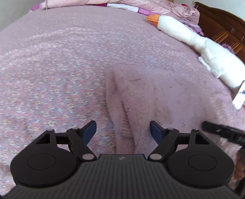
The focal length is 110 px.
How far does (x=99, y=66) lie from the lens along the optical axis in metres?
0.278

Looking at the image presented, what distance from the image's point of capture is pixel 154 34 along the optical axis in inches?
20.95

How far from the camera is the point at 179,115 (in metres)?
0.188

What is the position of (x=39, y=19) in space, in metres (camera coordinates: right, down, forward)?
(-0.485, -0.444, 0.415)

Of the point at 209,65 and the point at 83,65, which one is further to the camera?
the point at 209,65

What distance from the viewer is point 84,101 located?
8.41 inches

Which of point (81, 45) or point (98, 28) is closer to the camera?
point (81, 45)

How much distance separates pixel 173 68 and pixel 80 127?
34.4cm

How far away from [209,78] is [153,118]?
466 millimetres

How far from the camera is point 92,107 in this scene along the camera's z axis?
21.2cm

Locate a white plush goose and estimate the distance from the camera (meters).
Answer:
(199,44), 0.504 meters

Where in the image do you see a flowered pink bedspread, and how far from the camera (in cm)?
(53, 69), 24.2 cm

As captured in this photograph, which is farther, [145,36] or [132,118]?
[145,36]

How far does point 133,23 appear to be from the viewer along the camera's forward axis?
0.570 m

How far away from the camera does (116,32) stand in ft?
1.439

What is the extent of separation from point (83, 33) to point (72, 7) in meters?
0.552

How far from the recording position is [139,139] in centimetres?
14.3

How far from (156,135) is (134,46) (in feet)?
1.133

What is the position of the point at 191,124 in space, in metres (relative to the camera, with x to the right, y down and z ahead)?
(0.126, 0.053, 0.180)

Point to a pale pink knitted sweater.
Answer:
(153,98)

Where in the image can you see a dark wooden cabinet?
(222,26)
